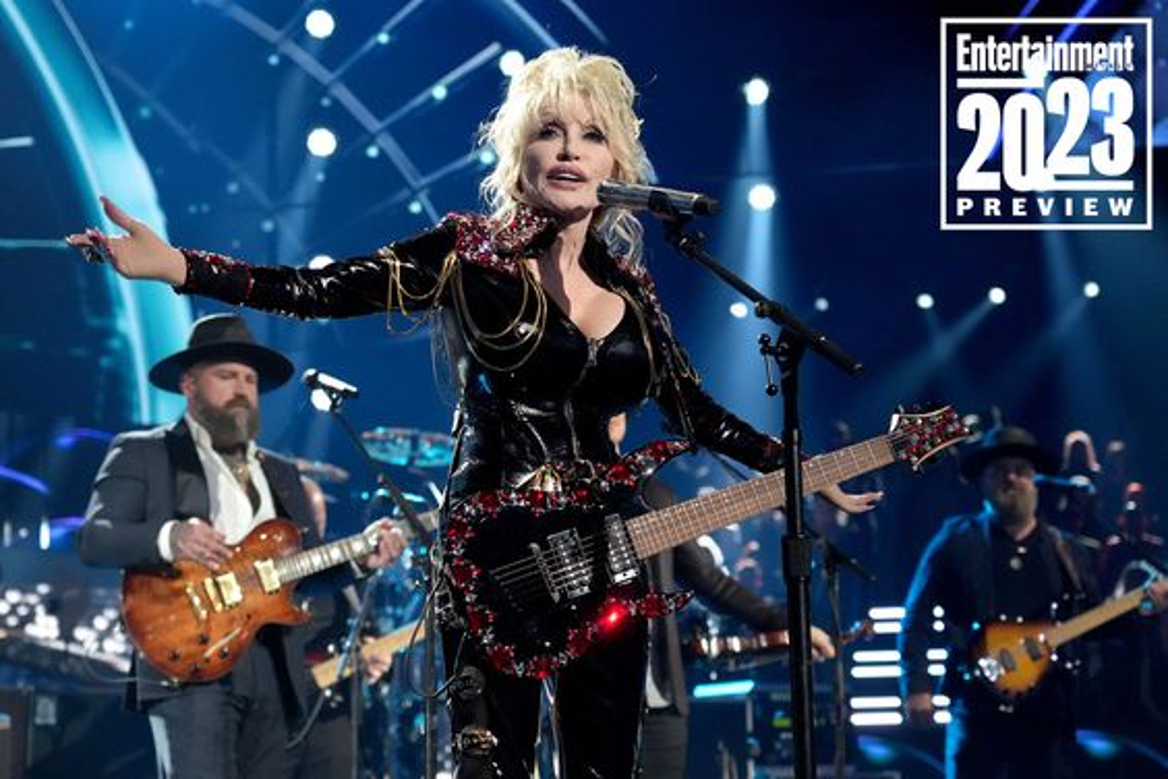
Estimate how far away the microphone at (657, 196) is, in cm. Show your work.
Edge pixels: (597, 192), (718, 208)
Physical size across the view ≈ 25.6 cm
Size in pixels = sqrt((718 - 597)^2 + (208 - 192)^2) = 122 px
Focal length ≈ 3210 px
Distance from the camera = focal length * physical size / size in pixels = 3210 * 25.6 / 122 = 673.6 cm
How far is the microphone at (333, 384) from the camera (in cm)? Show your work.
Edge pixels: (302, 374), (357, 394)
Physical size across the view ≈ 21.4 cm
Size in pixels = sqrt((357 - 302)^2 + (394 - 374)^2) = 59 px
Distance from the camera = focal length * physical size / size in pixels = 3210 * 21.4 / 59 = 1164.3 cm
